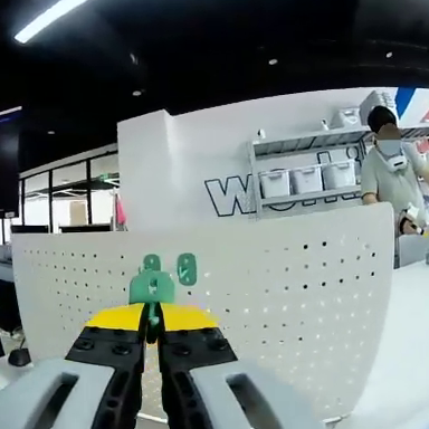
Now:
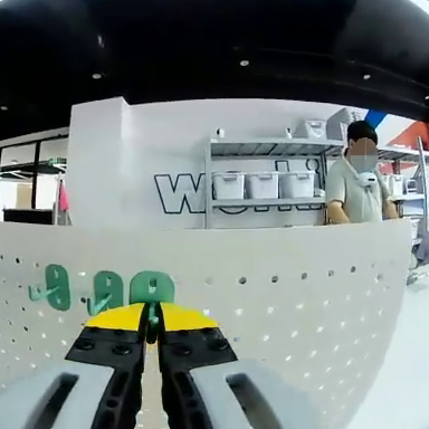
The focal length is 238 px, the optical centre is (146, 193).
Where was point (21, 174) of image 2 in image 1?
[74, 192]
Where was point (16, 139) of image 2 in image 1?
[65, 159]
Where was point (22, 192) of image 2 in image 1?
[77, 209]
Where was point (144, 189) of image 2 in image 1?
[196, 195]
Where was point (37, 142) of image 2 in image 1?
[87, 160]
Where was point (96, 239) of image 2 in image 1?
[177, 234]
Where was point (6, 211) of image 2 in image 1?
[63, 228]
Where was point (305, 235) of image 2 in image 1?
[301, 219]
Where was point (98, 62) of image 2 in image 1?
[136, 79]
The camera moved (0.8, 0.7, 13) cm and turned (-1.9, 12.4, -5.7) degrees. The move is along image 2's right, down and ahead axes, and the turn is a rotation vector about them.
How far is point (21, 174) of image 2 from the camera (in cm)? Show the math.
In image 1: (74, 192)
Lens distortion: too large to triangulate
Depth by eye ≈ 386.7 cm
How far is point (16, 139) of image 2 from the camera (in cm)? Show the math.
In image 1: (65, 159)
Lens distortion: too large to triangulate
Depth by eye ≈ 396.3 cm
